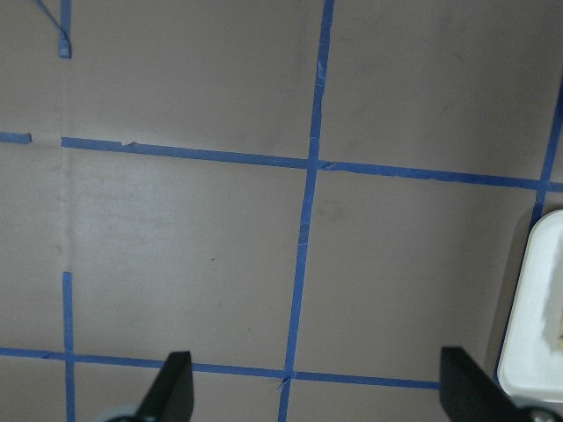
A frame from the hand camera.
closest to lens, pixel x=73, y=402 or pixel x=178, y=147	pixel x=178, y=147
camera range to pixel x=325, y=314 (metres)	0.445
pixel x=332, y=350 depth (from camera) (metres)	0.455
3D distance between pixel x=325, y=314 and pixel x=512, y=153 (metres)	0.252
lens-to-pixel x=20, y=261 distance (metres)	0.424
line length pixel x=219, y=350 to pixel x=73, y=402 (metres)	0.182
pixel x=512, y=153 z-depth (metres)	0.407
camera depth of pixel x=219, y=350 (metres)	0.453
